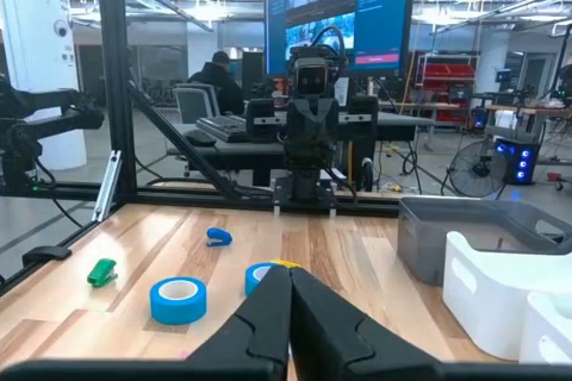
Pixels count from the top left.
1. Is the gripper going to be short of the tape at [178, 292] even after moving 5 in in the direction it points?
yes
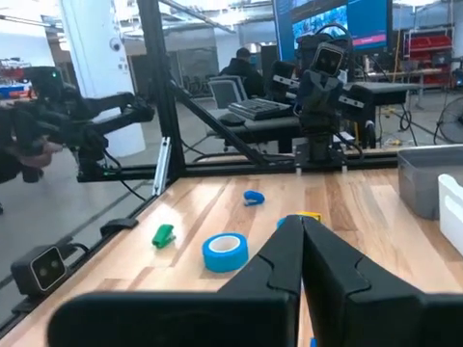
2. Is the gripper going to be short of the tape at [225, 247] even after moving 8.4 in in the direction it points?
yes
